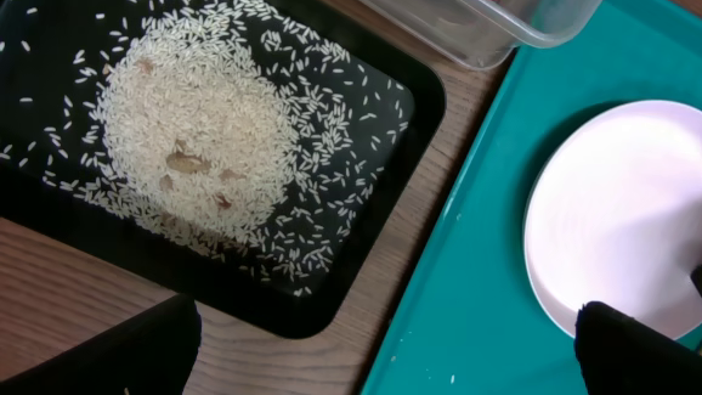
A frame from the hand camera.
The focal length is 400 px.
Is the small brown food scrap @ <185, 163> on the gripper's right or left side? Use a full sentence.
With respect to the fingers, the small brown food scrap @ <185, 163> is located on the left.
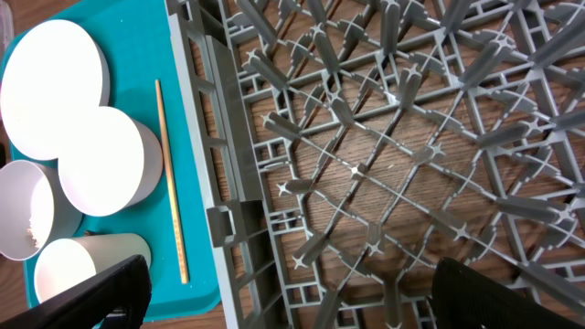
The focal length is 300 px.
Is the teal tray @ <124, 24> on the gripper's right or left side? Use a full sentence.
With respect to the fingers, the teal tray @ <124, 24> is located on the left.
